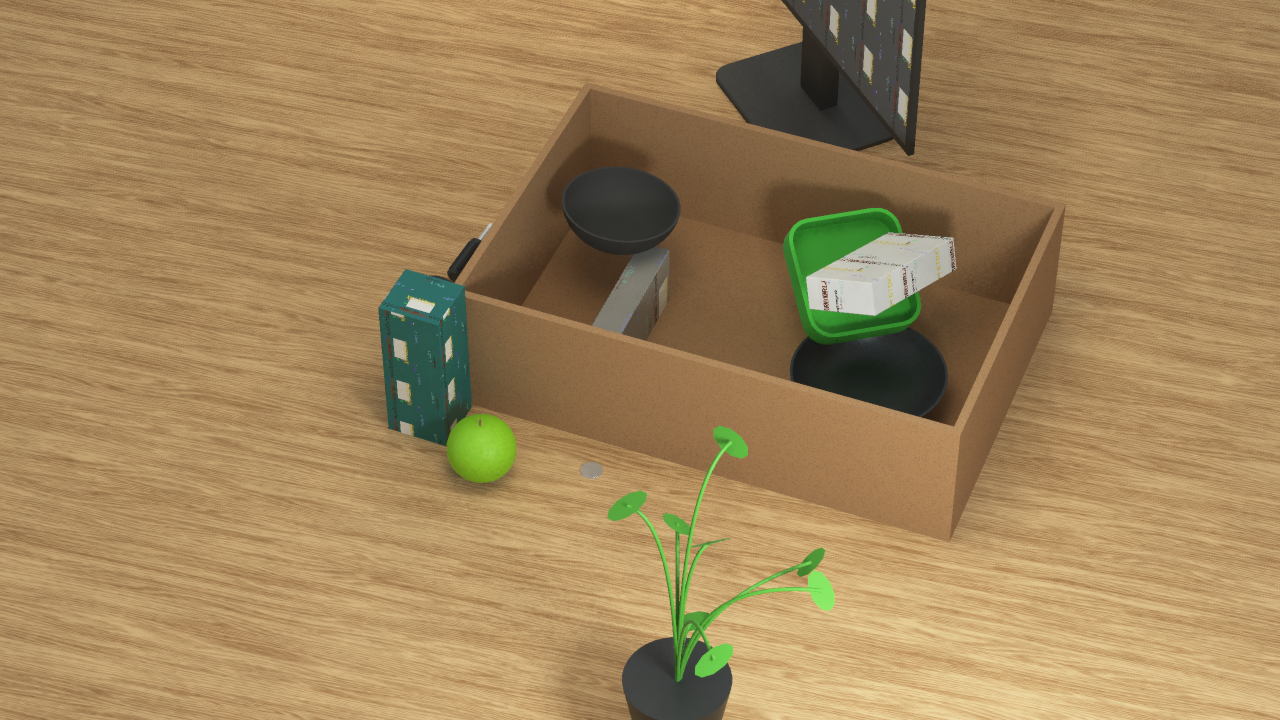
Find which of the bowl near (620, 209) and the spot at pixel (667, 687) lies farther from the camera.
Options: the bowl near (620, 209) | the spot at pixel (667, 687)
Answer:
the bowl near (620, 209)
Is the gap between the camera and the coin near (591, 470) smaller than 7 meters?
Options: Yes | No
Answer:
Yes
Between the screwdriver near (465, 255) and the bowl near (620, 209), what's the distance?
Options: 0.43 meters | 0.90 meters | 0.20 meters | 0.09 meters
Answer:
0.20 meters
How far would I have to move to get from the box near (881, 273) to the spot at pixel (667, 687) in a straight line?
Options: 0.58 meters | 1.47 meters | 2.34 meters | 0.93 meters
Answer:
0.58 meters
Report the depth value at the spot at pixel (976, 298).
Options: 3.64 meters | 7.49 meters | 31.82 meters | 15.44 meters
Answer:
3.64 meters
